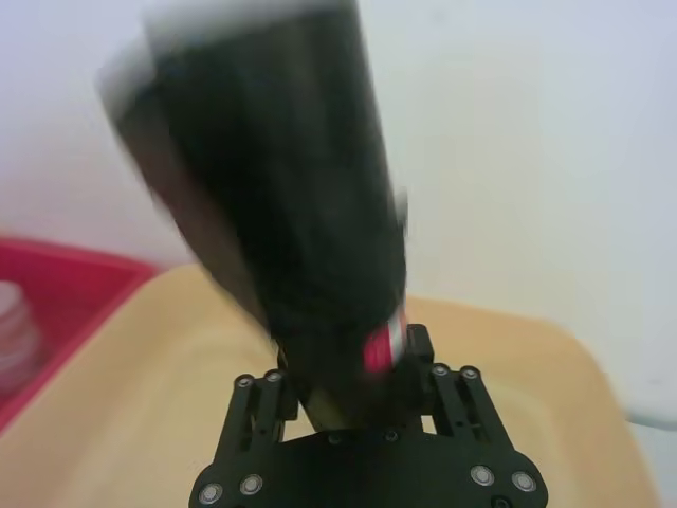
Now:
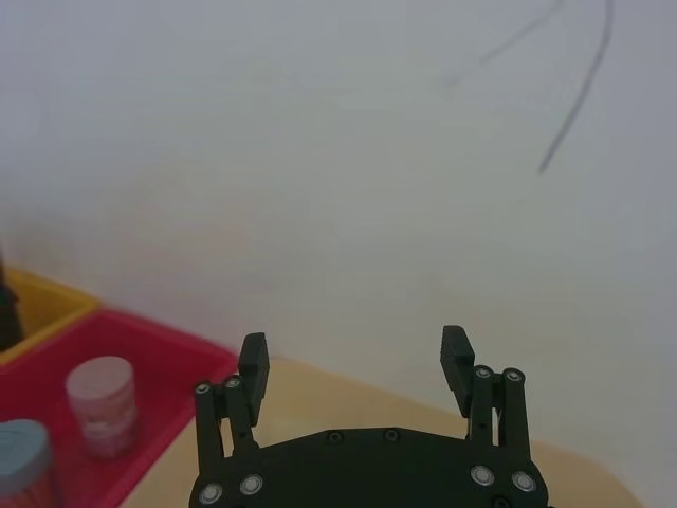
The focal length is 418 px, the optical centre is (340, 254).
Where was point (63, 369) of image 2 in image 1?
out of view
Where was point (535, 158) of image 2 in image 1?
out of view
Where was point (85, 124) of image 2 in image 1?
out of view
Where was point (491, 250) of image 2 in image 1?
[410, 91]
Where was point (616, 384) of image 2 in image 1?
[557, 237]
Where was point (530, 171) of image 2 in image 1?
out of view
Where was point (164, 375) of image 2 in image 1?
[73, 299]
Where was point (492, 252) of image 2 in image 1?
[412, 94]
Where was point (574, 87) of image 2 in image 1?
out of view
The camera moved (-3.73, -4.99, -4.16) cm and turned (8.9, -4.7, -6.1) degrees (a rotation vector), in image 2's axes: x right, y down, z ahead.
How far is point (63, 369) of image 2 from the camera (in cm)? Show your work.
In image 1: out of view, so can't triangulate
Depth by eye ≈ 41.6 cm
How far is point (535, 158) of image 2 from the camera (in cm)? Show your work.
In image 1: out of view, so can't triangulate
Depth by eye ≈ 26.2 cm
